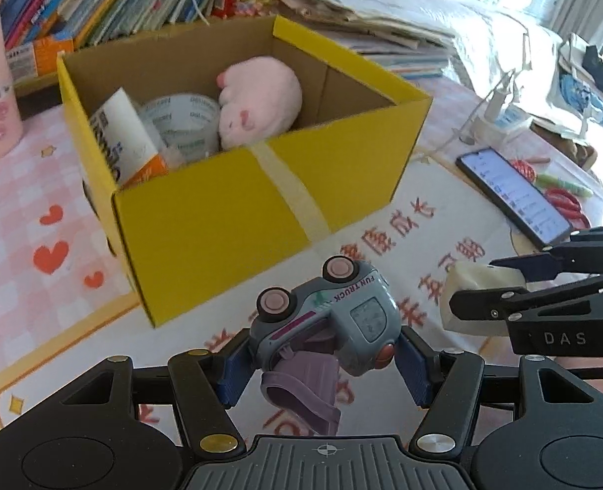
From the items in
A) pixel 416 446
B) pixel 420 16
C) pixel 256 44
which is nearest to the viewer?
pixel 416 446

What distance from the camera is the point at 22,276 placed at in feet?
0.768

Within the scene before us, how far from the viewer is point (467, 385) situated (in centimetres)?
7.7

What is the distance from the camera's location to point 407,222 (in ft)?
1.110

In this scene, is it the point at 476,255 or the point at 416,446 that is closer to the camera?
the point at 416,446

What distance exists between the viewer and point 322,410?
113 mm

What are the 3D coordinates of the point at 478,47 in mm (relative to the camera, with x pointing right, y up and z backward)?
(657, 753, -1147)

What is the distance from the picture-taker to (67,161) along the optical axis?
326mm

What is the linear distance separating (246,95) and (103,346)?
0.802ft

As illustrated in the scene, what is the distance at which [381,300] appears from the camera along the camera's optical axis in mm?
130

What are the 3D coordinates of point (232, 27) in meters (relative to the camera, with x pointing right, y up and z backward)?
(-0.076, 0.224, -0.332)

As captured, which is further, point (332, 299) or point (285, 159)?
point (285, 159)

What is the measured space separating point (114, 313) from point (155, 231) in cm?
9.9

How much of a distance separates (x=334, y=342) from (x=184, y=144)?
0.247 metres

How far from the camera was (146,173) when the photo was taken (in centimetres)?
23.6

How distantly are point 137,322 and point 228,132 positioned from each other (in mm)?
184

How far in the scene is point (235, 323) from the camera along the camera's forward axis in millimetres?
245

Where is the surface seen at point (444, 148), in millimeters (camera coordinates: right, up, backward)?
(185, 126, -446)

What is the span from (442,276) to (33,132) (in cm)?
48.4

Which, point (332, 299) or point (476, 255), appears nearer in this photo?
point (332, 299)

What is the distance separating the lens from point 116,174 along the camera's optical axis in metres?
0.241

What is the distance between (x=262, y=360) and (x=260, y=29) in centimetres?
36.1

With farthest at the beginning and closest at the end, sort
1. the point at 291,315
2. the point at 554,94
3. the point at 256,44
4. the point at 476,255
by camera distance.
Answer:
1. the point at 554,94
2. the point at 256,44
3. the point at 476,255
4. the point at 291,315
